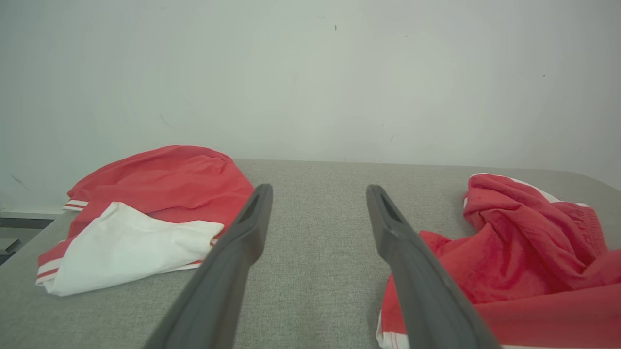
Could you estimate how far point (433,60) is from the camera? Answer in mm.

About 561 mm from the camera.

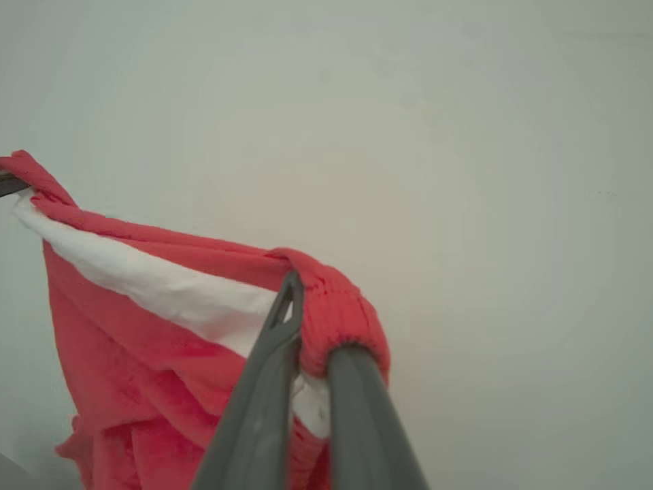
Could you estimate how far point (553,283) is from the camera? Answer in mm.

About 271 mm from the camera.

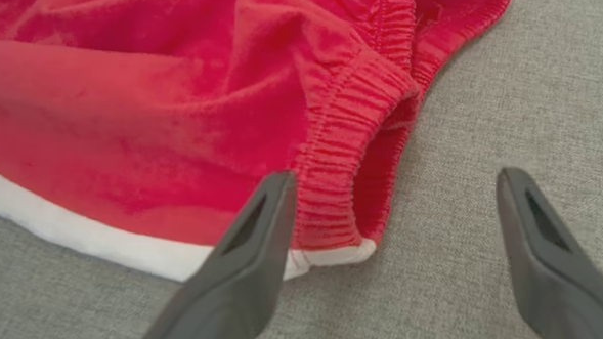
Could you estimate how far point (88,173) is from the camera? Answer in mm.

About 189 mm from the camera.

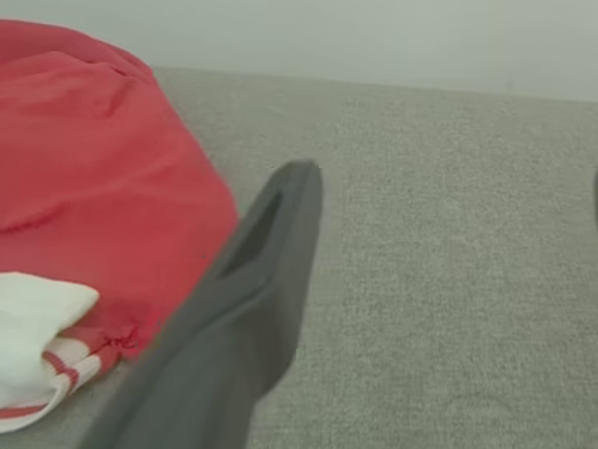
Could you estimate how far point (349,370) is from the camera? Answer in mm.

About 235 mm from the camera.

